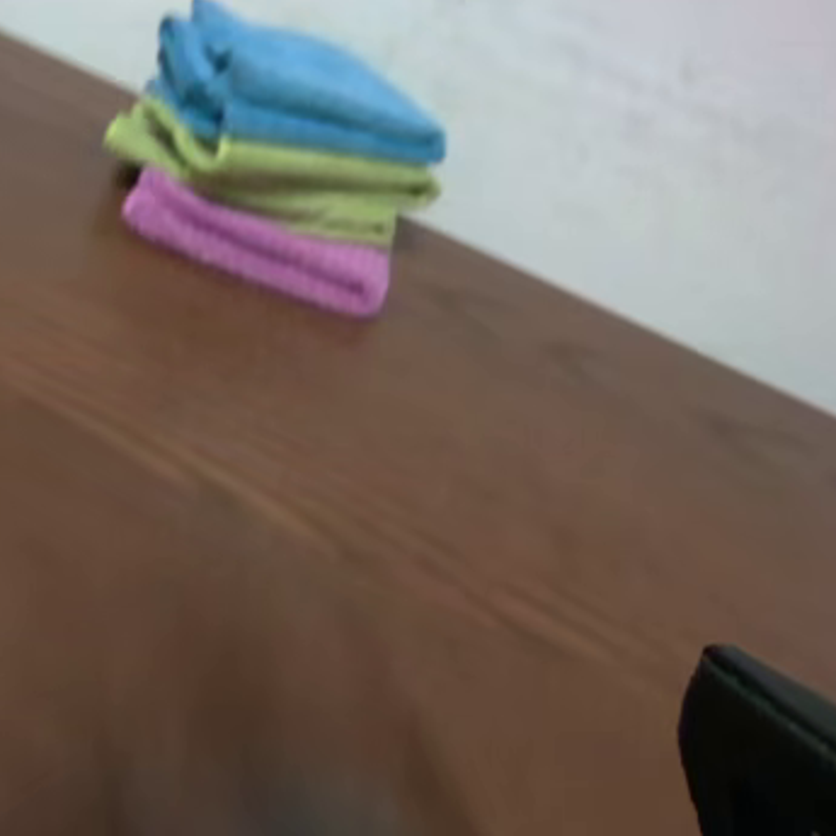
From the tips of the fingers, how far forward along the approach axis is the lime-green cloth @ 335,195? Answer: 0.396 metres.
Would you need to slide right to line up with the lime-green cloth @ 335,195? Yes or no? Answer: Yes.
